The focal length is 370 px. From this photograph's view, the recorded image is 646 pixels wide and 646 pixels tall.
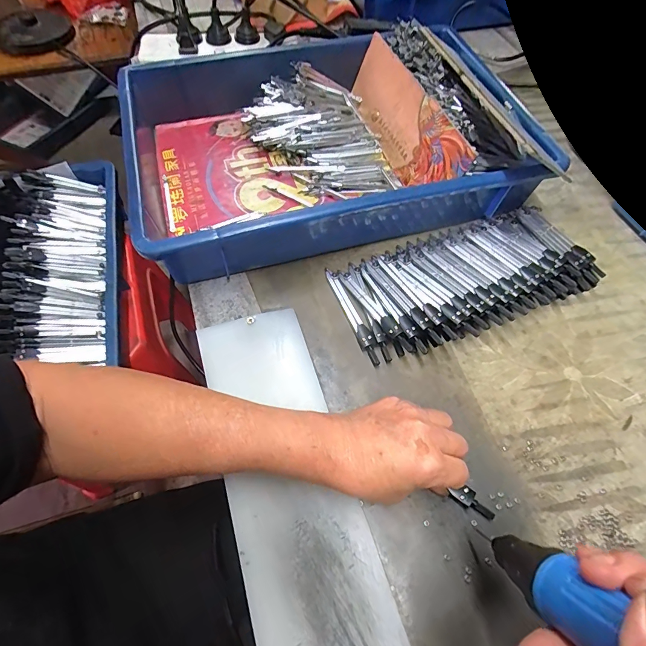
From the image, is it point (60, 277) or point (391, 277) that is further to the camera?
point (60, 277)

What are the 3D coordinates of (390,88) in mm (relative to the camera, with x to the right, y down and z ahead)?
(80, -276, 432)

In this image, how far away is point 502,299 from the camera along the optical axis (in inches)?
13.43

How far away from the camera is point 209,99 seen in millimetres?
466

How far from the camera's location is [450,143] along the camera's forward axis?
0.371 meters

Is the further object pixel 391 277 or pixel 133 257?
pixel 133 257

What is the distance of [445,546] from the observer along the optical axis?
27.3cm

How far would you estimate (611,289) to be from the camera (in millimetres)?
383

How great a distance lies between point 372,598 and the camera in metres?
0.250

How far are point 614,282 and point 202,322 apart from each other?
0.426 meters

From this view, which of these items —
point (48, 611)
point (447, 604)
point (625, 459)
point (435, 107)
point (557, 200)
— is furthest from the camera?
point (557, 200)

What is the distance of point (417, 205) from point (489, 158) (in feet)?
0.276

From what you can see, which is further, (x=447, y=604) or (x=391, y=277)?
(x=391, y=277)

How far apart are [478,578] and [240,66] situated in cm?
57.0

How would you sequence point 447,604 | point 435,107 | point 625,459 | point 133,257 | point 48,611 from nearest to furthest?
point 48,611, point 447,604, point 625,459, point 435,107, point 133,257

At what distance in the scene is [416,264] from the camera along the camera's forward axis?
375 millimetres

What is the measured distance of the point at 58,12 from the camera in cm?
79.4

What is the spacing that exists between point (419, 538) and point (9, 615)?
24.8cm

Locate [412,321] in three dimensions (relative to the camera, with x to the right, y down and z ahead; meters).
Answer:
(0.082, -0.001, 0.336)

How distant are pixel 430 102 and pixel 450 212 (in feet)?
0.373

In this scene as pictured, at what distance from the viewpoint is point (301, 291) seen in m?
0.370

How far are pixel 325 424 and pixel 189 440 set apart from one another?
9.1 cm

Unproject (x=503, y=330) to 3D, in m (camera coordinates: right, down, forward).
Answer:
(0.178, 0.007, 0.362)
